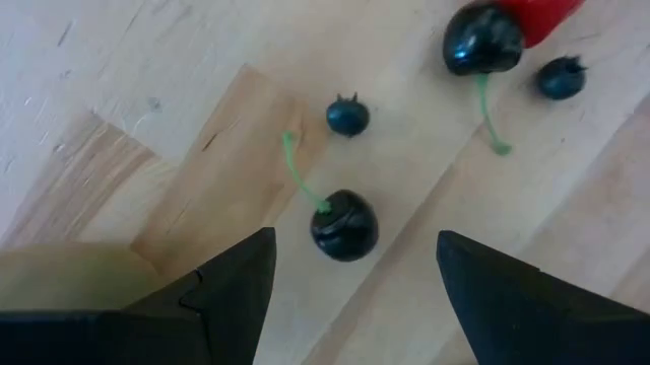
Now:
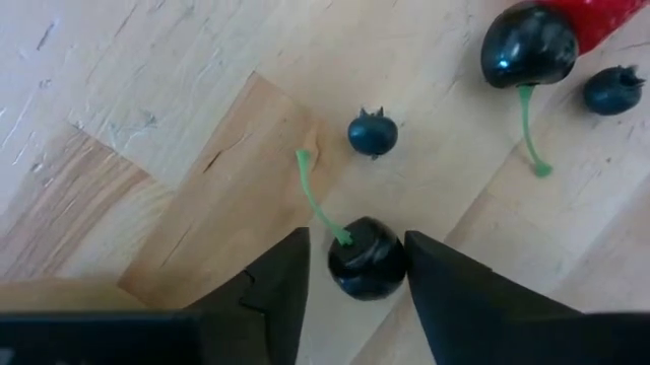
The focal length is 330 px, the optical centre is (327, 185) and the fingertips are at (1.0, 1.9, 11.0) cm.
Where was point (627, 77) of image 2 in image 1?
[571, 66]
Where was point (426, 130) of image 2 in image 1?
[397, 113]
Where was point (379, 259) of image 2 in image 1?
[355, 224]
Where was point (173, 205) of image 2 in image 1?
[176, 180]
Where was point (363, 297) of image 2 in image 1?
[343, 258]
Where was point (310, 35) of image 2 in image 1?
[293, 31]
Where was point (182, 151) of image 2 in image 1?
[183, 133]
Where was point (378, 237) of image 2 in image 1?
[353, 206]
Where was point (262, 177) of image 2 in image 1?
[253, 156]
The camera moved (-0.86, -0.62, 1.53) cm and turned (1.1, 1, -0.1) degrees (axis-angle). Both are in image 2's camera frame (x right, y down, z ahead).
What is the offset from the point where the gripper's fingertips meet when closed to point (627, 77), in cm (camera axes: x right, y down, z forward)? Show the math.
Match in image 1: (571, 66)
Lens distortion: small
Without the rotation = (571, 66) rotated by (-1.1, -1, 0.1) degrees = (561, 75)
Disparity in x = 561 - 627 = -66 px
Pixels from centre = 561 - 327 = 234 px
Depth = (focal length × move right - pixels from centre × move ahead) / disparity = (330 × (-0.86) - 234 × 1.53) / (-66) = (-283.8 - 358.02) / (-66) = -641.82 / (-66) = 9.7 cm
Right of the camera = (x - centre x) × depth / focal length = (627 - 327) × 9.7 / 330 = 8.8 cm
Down from the camera = (y - centre y) × depth / focal length = (77 - 185) × 9.7 / 330 = -3.2 cm
From the fingertips = (right, down, depth) - fingertips = (8.8, -3.2, 9.7) - (1.0, 1.9, 11.0) = (7.8, -5.1, -1.3) cm
Would closing now pinch that exact spot? no
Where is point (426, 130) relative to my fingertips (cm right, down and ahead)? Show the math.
Match in image 1: (397, 113)
Lens distortion: small
Without the rotation = (397, 113) rotated by (-1.1, -1, 0.1) degrees = (391, 120)
Disparity in x = 391 - 426 = -35 px
Pixels from centre = 391 - 327 = 64 px
Depth = (focal length × move right - pixels from centre × move ahead) / disparity = (330 × (-0.86) - 64 × 1.53) / (-35) = (-283.8 - 97.92) / (-35) = -381.72 / (-35) = 10.9 cm
Right of the camera = (x - centre x) × depth / focal length = (426 - 327) × 10.9 / 330 = 3.3 cm
Down from the camera = (y - centre y) × depth / focal length = (130 - 185) × 10.9 / 330 = -1.8 cm
From the fingertips = (right, down, depth) - fingertips = (3.3, -1.8, 10.9) - (1.0, 1.9, 11.0) = (2.3, -3.7, -0.1) cm
Would closing now pinch that exact spot? no
